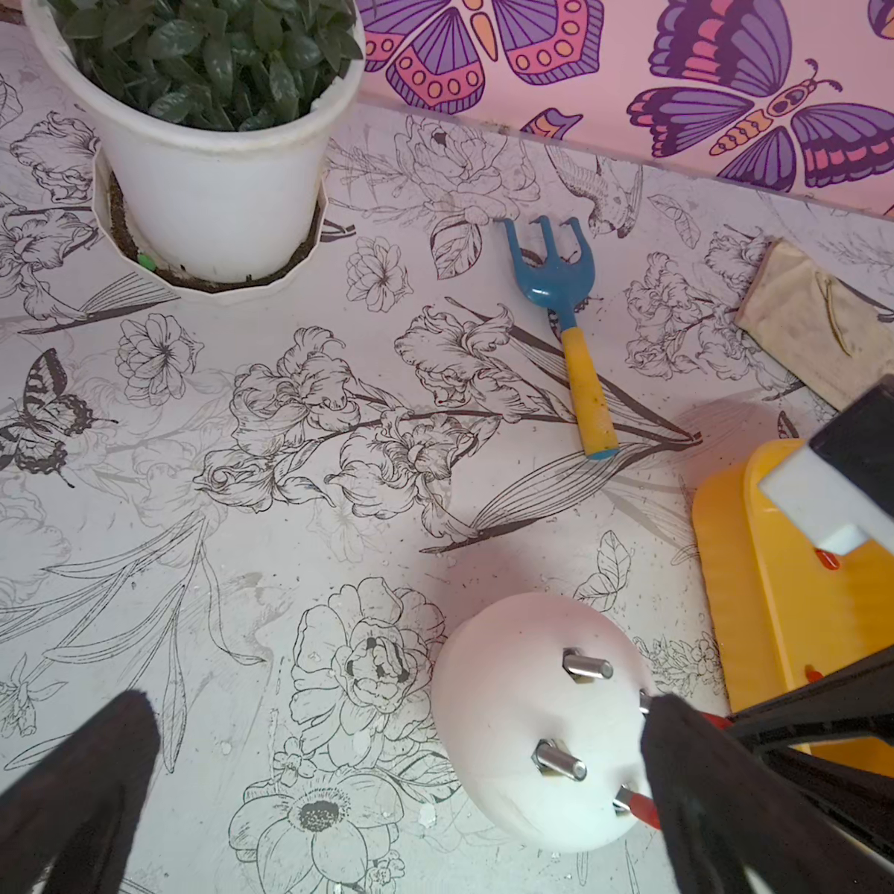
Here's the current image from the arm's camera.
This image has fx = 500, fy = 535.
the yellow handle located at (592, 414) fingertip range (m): 0.34
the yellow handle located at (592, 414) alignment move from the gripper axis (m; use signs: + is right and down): 0.15, 0.07
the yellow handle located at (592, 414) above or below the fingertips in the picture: above
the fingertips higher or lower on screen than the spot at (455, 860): higher
